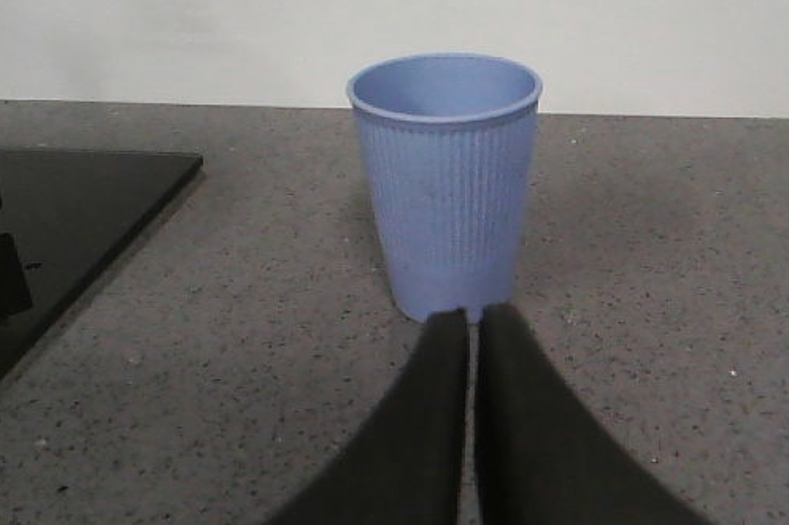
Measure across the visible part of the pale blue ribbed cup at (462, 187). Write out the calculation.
Real size ≈ 6.6 cm
Edge pixels: (370, 187), (526, 187)
Size in pixels = 526 − 370 = 156 px
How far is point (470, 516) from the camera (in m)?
0.260
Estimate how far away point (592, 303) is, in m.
0.367
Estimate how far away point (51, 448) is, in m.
0.289
